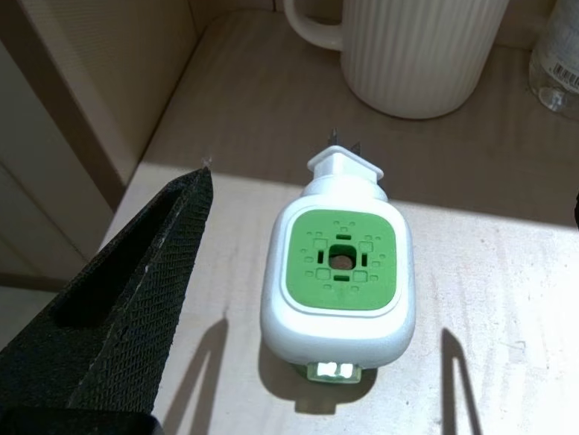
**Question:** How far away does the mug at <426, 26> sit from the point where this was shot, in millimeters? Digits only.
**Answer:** 234

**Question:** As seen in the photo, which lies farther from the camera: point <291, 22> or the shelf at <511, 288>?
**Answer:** point <291, 22>

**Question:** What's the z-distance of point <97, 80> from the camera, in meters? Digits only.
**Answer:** 0.236

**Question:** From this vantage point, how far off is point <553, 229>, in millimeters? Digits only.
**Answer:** 254

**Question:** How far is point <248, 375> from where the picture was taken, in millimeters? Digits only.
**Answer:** 222

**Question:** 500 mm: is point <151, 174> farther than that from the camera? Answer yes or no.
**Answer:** no

